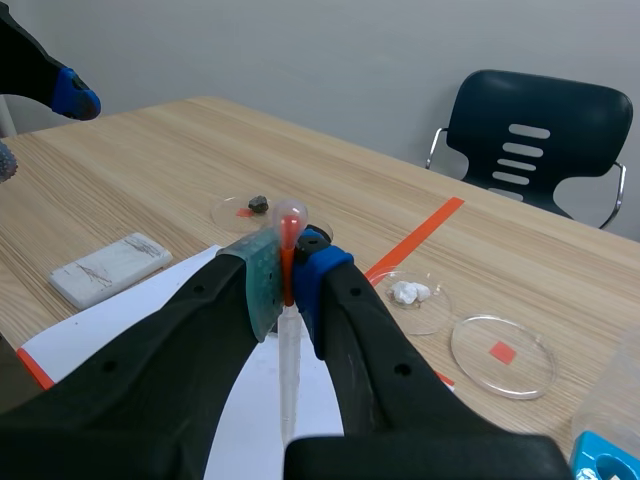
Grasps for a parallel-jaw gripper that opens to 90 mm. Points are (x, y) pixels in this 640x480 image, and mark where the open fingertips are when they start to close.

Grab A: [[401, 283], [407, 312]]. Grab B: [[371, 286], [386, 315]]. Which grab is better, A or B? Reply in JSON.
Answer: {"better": "A", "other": "misses"}

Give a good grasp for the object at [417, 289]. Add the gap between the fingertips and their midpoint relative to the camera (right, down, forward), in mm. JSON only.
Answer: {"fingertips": [[377, 278], [438, 313]], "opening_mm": 74, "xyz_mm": [83, 60, 405]}

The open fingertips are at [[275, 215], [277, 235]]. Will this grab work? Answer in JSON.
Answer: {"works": false, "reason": "misses"}

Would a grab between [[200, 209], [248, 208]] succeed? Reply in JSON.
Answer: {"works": false, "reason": "finger_hits_object"}

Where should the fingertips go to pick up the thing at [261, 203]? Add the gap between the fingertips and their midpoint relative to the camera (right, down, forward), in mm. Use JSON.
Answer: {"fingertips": [[235, 212], [279, 207]], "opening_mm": 58, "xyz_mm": [-90, -36, 516]}

